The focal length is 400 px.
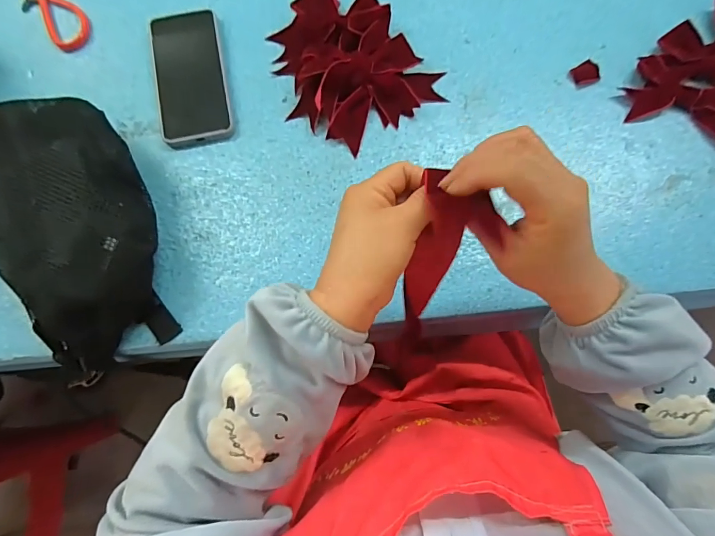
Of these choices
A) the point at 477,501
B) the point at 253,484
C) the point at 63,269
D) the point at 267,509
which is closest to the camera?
the point at 477,501

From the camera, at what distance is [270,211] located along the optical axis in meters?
0.446

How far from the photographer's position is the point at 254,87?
0.487m

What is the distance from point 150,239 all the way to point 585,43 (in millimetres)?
525

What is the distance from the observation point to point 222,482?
0.266 m

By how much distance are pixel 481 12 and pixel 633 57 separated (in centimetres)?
18.3

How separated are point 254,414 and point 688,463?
0.988 ft

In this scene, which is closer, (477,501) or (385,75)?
(477,501)

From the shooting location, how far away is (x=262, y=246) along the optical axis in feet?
1.434

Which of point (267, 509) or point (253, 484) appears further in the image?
point (267, 509)

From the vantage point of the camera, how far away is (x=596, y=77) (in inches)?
18.02

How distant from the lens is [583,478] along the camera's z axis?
246 millimetres

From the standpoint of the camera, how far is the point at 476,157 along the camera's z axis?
249 millimetres

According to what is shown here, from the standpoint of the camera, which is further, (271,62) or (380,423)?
(271,62)

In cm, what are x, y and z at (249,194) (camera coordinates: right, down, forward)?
(-11.4, -7.8, 45.3)

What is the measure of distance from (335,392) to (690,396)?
25.5 centimetres

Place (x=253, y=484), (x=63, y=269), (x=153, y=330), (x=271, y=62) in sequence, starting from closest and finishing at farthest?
1. (x=253, y=484)
2. (x=63, y=269)
3. (x=153, y=330)
4. (x=271, y=62)

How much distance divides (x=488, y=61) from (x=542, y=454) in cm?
42.6

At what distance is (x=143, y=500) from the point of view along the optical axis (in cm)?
26.9

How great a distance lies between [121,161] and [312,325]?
0.909ft

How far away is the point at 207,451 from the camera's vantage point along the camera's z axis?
0.874 ft

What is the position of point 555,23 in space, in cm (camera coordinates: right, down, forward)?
(23.8, -29.1, 48.3)

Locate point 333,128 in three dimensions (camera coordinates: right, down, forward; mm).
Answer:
(-24, -150, 453)
